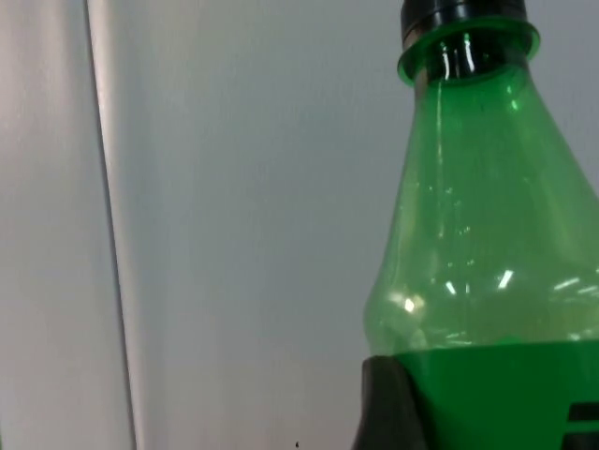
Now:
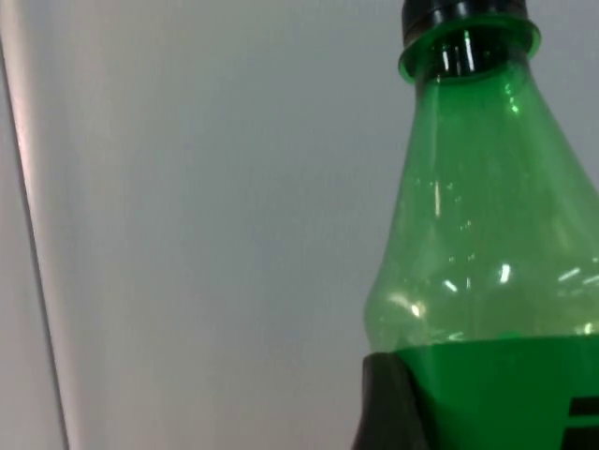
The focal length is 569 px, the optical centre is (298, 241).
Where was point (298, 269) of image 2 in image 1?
[359, 264]
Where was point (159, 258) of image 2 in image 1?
[226, 239]
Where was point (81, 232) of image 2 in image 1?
[157, 207]
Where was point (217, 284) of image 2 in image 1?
[279, 270]
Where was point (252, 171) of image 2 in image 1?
[321, 163]
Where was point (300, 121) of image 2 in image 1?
[374, 117]
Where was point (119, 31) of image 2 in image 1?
[203, 14]
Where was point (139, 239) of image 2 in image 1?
[209, 219]
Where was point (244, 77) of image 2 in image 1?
[321, 68]
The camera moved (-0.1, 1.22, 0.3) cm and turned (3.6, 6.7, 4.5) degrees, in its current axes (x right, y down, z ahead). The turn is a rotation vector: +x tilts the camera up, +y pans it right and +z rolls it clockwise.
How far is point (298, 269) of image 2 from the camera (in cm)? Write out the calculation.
Same point in image 1: (359, 264)
Lens distortion: small
Corrected for the turn = (359, 264) rotated by (-3.6, -6.7, -4.5) degrees = (295, 297)
Parallax in y = 297 − 269 = 28 px
Pixels from centre = 297 − 241 = 56 px
Depth = (focal length × move down − pixels from centre × move ahead) / parallax = (569 × 1.22 − 56 × 0.3) / 28 = (694.18 − 16.8) / 28 = 677.38 / 28 = 24.2 cm
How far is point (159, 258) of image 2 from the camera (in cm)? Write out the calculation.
Same point in image 1: (226, 239)
Lens distortion: small
Corrected for the turn = (226, 239) rotated by (-3.6, -6.7, -4.5) degrees = (158, 284)
Parallax in y = 284 − 258 = 26 px
Pixels from centre = 284 − 241 = 43 px
Depth = (focal length × move down − pixels from centre × move ahead) / parallax = (569 × 1.22 − 43 × 0.3) / 26 = (694.18 − 12.9) / 26 = 681.28 / 26 = 26.2 cm
